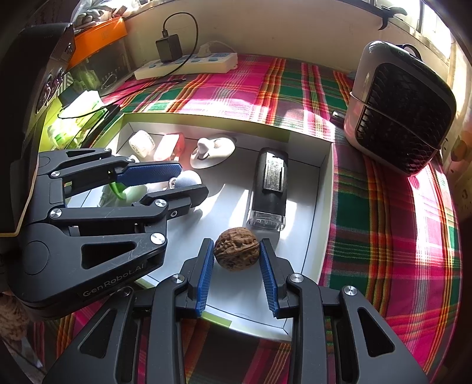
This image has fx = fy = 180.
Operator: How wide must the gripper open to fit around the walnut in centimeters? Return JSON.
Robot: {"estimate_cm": 2.8}
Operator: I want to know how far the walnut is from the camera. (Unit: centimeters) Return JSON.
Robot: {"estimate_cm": 10.7}
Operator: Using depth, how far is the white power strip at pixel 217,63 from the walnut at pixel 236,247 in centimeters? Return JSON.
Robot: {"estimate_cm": 33.1}
